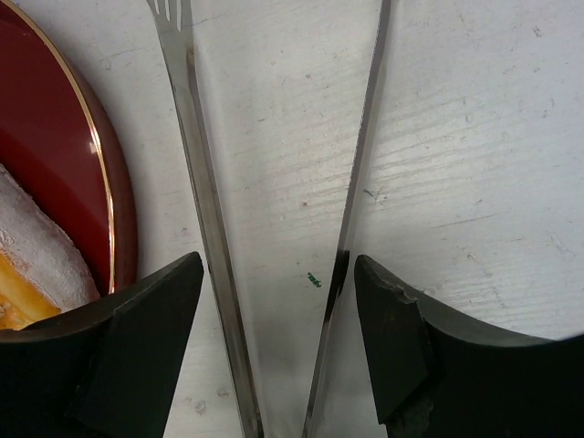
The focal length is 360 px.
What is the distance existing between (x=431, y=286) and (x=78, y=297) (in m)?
0.162

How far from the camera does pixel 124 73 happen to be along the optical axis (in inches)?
7.43

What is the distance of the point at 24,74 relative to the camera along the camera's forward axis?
0.202m

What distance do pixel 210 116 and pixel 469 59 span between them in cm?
11.9

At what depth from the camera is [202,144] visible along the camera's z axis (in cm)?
17.7

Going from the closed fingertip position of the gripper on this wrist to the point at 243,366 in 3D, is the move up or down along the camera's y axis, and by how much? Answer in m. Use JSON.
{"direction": "down", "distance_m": 0.052}

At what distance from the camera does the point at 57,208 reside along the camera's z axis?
0.195 meters

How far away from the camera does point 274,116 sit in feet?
0.551

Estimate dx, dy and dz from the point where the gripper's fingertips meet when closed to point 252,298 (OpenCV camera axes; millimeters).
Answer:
(-13, 19, 22)

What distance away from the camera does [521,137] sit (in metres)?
0.142

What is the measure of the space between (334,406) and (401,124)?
0.129m

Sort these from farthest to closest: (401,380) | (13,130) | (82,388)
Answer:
(13,130), (401,380), (82,388)

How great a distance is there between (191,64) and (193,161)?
4.9 centimetres

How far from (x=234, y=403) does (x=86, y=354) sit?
123 millimetres

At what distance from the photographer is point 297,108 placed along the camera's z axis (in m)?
0.165

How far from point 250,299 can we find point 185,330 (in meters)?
0.045

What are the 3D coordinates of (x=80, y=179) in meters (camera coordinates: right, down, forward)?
(-0.114, -0.024, 0.191)

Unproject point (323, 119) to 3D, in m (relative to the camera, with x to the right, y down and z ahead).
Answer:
(0.014, -0.047, 0.162)

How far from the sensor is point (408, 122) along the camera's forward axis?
15.3 centimetres

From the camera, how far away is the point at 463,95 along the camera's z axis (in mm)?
147

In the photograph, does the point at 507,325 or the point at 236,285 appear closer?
the point at 507,325

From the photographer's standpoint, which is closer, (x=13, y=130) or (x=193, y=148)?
(x=193, y=148)

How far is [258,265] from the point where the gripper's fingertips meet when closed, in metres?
0.023

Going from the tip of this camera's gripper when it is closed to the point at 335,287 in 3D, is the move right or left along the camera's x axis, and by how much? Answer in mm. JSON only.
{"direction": "right", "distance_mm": 26}

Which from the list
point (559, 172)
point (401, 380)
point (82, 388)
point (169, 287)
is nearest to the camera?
point (82, 388)

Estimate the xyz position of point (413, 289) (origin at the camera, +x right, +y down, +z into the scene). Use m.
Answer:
(0.036, 0.019, 0.105)

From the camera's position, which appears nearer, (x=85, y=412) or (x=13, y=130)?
(x=85, y=412)
